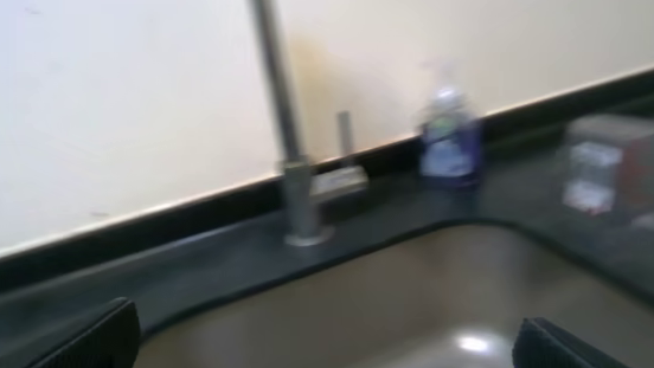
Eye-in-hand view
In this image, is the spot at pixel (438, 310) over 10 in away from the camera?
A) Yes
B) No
A

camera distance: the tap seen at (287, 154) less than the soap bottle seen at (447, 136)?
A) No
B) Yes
B

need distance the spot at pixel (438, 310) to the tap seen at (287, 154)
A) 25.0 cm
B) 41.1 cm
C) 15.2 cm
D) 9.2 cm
A

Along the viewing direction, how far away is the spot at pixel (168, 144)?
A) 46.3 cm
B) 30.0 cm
A

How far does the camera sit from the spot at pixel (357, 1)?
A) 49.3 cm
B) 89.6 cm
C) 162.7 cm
A

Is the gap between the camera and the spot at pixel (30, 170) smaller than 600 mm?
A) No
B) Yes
B

